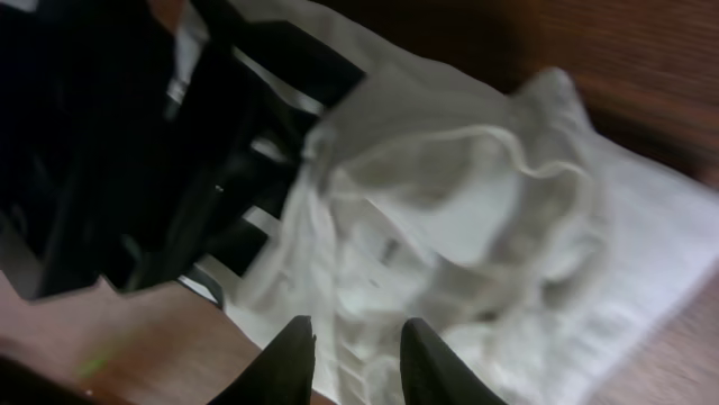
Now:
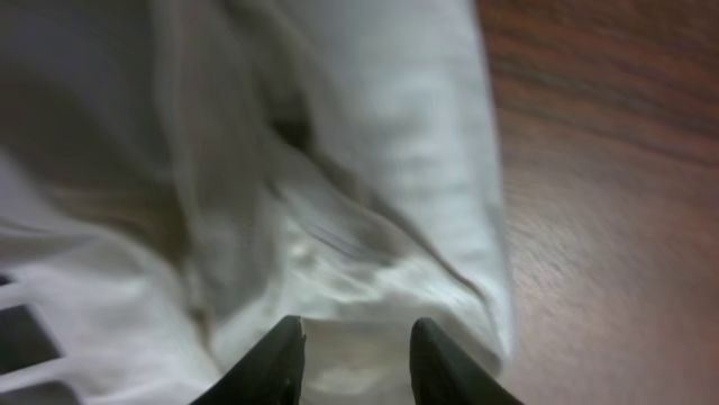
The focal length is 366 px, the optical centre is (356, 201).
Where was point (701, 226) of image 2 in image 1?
out of view
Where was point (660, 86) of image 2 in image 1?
out of view
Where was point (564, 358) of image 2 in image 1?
out of view
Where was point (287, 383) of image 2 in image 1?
on the gripper
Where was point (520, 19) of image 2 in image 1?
out of view
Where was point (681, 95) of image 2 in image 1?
out of view
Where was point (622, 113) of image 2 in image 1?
out of view
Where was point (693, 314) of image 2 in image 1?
out of view
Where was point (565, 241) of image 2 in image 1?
out of view
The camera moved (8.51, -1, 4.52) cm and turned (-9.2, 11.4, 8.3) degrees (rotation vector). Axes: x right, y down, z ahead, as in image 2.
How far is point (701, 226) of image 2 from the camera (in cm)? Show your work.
In image 1: out of view, so can't triangulate
Estimated depth ≈ 14.0 cm
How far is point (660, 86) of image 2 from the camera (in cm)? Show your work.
In image 1: out of view, so can't triangulate
Estimated depth ≈ 11.9 cm
